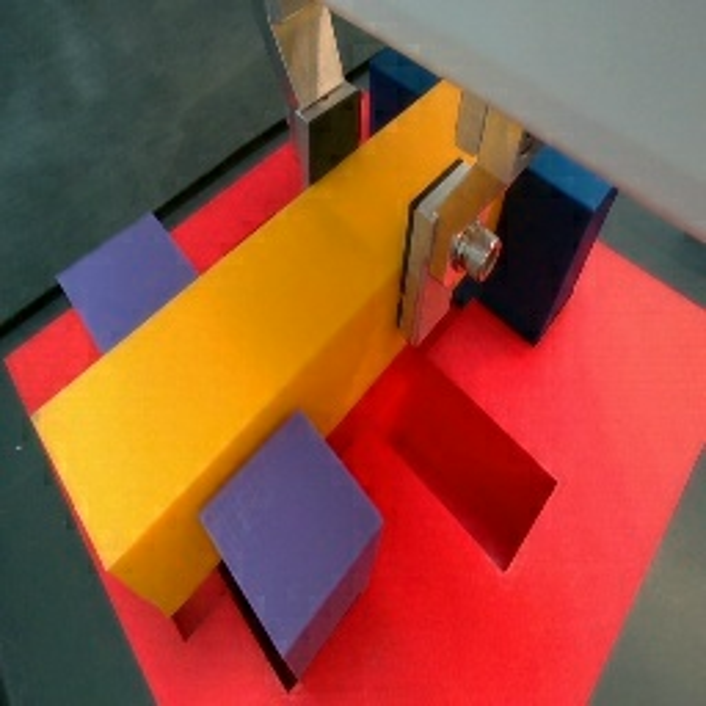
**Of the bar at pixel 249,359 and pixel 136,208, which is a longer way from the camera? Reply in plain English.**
Pixel 136,208 is further.

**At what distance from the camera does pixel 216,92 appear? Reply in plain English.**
329 millimetres, roughly.

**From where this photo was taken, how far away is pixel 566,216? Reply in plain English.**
Roughly 143 millimetres from the viewpoint.

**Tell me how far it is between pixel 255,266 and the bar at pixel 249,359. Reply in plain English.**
About 23 millimetres.

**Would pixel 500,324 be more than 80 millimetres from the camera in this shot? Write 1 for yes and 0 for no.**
1

